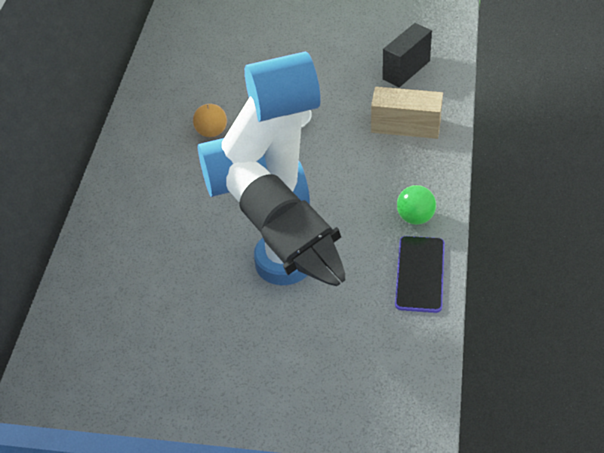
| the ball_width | 0.06 m |
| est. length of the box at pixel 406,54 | 0.13 m |
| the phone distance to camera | 1.68 m |
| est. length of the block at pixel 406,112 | 0.13 m |
